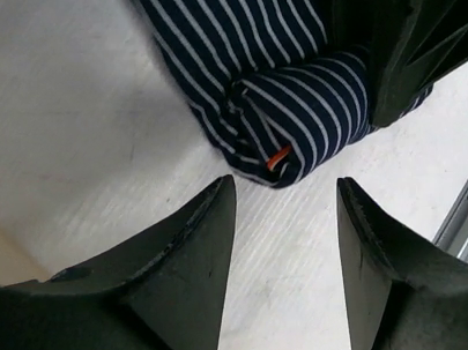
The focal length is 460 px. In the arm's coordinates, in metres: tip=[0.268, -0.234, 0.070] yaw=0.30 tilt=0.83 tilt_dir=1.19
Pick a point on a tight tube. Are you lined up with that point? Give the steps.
Tight tube: at (307, 111)
Where the gripper would land if lowered straight down: (227, 148)
Error right in the image ~ 0.018 m
Error up in the image ~ 0.020 m
Image right, in the arm's axes = (cos(yaw), sin(yaw)) = (cos(0.30), sin(0.30)) = (0.955, 0.296)
Image up, in the arm's axes = (-sin(yaw), cos(yaw)) = (-0.296, 0.955)
Move = error right * image right + error up * image up = 0.018 * (0.955, 0.296) + 0.020 * (-0.296, 0.955) = (0.011, 0.024) m
Target = tip + move = (0.268, -0.234) + (0.011, 0.024) = (0.279, -0.210) m
Distance to move = sqrt(0.011**2 + 0.024**2) = 0.026 m
Lined up (within 0.02 m)? 0.026 >= 0.02, so no
